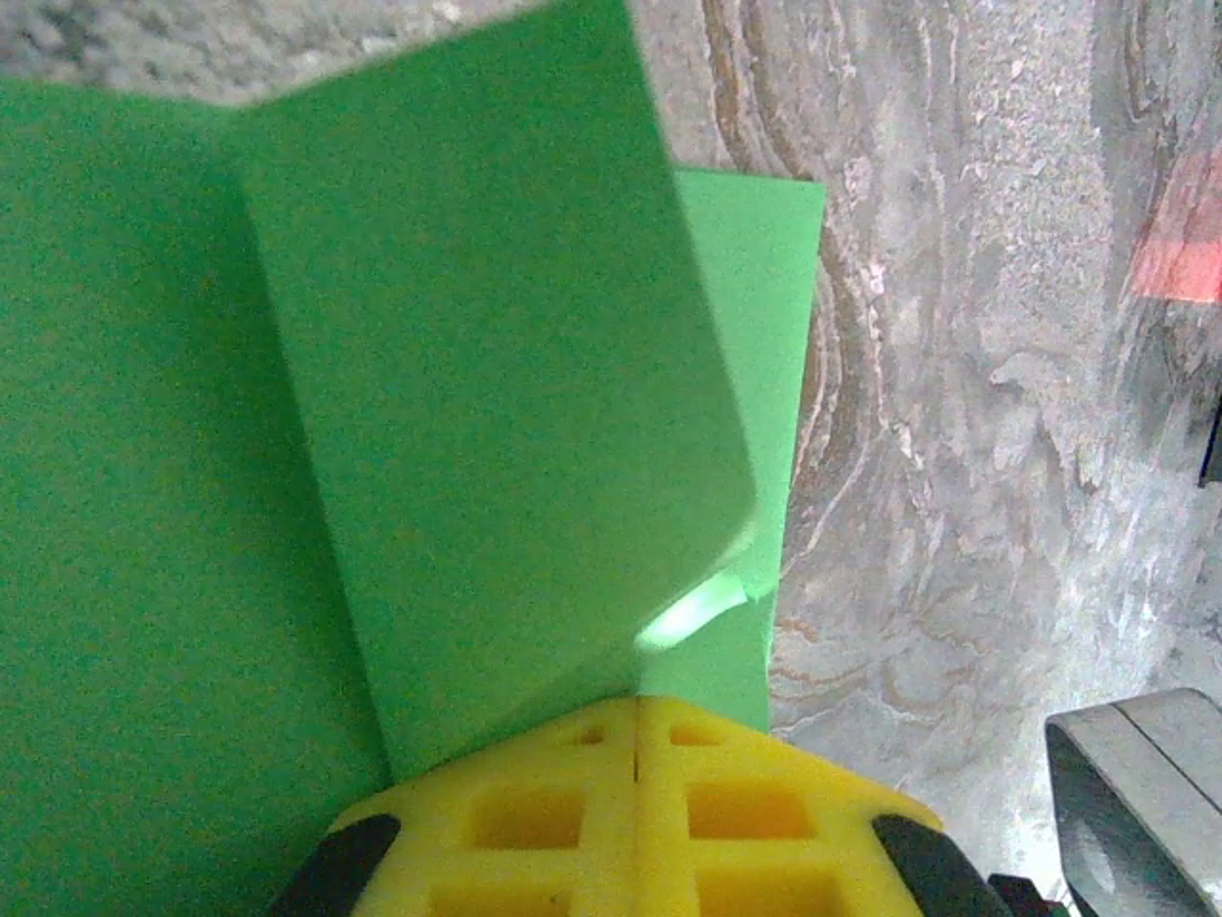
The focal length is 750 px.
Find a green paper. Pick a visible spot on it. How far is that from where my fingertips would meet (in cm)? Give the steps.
Where the fingertips would meet: pixel (630, 741), depth ≈ 9.3 cm
Green paper: pixel (520, 415), depth ≈ 7.1 cm
Ahead = object depth − fingertip depth = 7.1 − 9.3 = -2.2 cm
Right of the fingertips ≈ -1.1 cm
Down from the fingertips ≈ -3.9 cm
Total distance = √(ahead² + right² + down²) = √((-2.2)² + (-1.1)² + (-3.9)²) = 4.6 cm
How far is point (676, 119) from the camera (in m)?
0.073
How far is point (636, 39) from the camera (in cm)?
6.7
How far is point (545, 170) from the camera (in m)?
0.066
